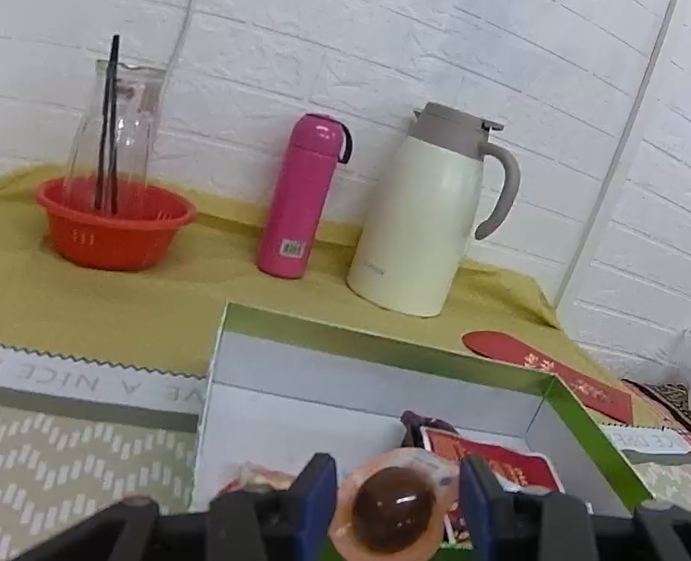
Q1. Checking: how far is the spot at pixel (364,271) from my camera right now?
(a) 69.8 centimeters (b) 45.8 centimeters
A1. a

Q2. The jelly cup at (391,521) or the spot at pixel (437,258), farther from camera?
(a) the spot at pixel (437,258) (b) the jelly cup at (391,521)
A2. a

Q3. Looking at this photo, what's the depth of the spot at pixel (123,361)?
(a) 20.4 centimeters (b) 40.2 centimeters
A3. b

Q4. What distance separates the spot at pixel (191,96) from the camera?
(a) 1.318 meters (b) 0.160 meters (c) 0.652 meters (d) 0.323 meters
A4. c

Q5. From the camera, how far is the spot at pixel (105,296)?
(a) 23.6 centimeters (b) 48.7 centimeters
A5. b

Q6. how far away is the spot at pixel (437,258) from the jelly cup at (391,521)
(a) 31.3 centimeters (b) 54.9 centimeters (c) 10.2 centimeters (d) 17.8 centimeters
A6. b

